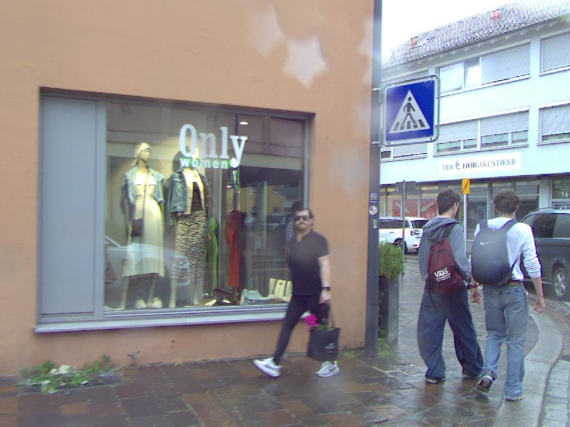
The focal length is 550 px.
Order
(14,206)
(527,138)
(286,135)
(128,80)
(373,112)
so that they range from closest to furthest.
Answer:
(14,206)
(128,80)
(373,112)
(286,135)
(527,138)

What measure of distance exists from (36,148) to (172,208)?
1.78m

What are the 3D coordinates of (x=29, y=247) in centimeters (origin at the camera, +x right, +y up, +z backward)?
(-241, -31, -498)

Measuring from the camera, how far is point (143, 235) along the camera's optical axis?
608cm

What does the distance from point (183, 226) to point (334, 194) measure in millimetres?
1793

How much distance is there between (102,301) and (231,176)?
11.7m

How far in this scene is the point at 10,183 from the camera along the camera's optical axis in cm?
491

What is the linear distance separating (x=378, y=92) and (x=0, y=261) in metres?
4.24

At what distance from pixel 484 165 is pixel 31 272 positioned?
2343cm

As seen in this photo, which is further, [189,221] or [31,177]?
[189,221]

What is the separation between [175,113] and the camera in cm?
640

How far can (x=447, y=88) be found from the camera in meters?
5.89

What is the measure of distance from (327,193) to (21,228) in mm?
3333

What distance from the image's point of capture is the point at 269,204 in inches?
291

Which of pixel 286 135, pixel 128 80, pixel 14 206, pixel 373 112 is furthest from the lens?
pixel 286 135

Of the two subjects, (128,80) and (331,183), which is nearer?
(128,80)

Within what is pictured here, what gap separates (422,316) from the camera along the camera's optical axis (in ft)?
18.4

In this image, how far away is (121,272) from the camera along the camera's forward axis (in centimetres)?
592

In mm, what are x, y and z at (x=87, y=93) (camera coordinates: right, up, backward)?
(-1965, 1149, -5354)

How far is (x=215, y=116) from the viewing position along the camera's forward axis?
5.99 metres

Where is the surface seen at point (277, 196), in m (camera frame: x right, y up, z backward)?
(-0.12, 0.21, -7.15)

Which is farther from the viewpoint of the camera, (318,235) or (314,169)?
(314,169)

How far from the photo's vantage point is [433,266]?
209 inches
